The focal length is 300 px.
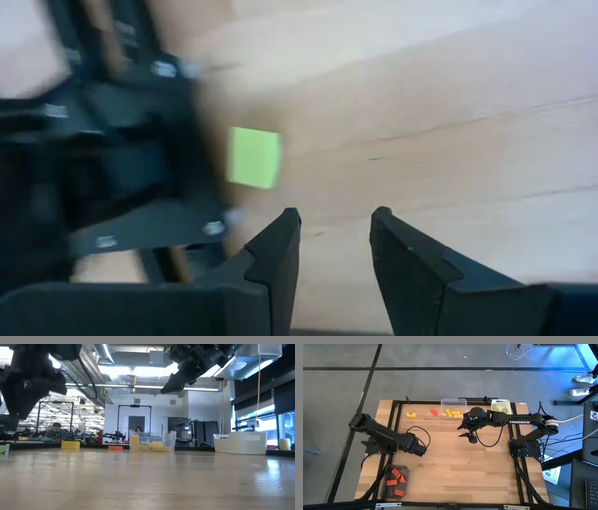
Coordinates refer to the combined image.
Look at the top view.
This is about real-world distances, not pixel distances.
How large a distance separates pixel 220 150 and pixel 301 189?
0.211ft

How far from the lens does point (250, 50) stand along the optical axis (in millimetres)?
185

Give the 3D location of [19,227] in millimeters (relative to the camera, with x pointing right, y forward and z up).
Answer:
(-97, 103, -19)

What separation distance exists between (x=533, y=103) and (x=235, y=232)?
0.646 feet

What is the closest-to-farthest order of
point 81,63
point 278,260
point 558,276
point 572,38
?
point 278,260
point 572,38
point 558,276
point 81,63

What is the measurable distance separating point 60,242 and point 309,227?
131mm

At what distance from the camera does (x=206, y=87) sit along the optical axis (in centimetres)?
20.3

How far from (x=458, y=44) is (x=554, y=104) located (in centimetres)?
5.3

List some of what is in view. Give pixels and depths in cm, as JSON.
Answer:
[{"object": "green block", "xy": [254, 156], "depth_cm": 18.9}]

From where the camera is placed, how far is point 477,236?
0.17 metres

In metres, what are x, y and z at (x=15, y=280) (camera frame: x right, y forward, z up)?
(-0.097, 0.102, -0.037)

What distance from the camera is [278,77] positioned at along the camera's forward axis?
0.18 meters

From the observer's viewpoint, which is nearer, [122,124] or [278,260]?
[278,260]

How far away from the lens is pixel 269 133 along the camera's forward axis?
0.599 feet

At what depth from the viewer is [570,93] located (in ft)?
0.45

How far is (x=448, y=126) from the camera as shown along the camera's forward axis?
15.8 cm

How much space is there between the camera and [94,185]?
0.506ft

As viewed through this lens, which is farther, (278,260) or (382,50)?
(382,50)
